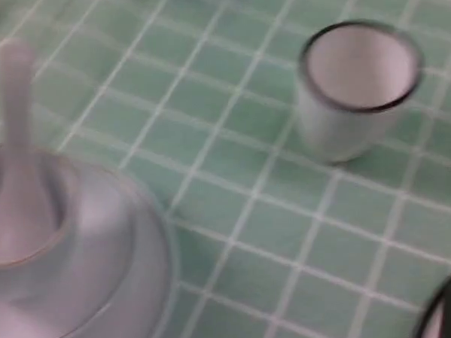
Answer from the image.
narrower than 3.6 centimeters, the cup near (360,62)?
No.

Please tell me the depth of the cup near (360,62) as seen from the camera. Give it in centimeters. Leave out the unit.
45.1

